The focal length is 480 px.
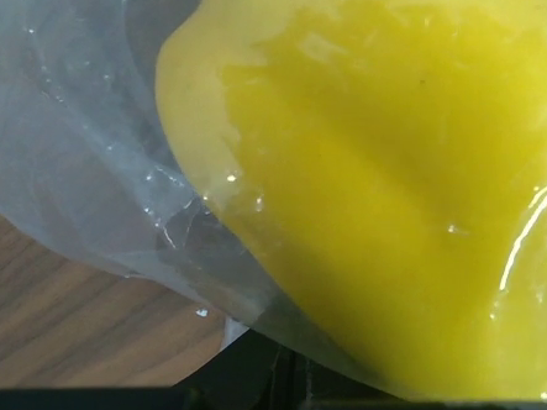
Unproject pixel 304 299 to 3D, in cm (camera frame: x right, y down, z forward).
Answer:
(0.6, 1.9, 9.6)

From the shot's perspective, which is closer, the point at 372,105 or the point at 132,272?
the point at 372,105

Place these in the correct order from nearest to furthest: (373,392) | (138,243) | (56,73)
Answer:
(373,392) < (56,73) < (138,243)

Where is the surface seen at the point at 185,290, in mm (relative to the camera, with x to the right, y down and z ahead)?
(-25, 25, 145)

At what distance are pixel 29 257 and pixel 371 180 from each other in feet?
0.313

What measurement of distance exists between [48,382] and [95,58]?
10.6 centimetres

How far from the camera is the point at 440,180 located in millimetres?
85

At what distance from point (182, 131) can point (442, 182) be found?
0.155 feet

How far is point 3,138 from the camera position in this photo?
0.118m

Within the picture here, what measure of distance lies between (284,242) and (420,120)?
3.4 centimetres

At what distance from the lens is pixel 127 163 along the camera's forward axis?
126 millimetres

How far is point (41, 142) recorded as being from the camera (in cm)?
12.1

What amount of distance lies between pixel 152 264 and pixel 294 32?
8.2 centimetres

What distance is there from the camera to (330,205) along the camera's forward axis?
88 mm

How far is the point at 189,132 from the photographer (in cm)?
8.7

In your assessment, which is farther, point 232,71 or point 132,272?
point 132,272

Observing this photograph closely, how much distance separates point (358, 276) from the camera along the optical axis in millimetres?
91

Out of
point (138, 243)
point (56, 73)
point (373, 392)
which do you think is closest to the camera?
point (373, 392)

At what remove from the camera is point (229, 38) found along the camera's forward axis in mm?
86

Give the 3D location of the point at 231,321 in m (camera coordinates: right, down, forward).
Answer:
(-0.013, 0.037, 0.154)

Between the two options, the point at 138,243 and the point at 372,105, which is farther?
the point at 138,243

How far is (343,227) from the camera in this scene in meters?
0.089

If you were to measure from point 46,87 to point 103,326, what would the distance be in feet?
0.235
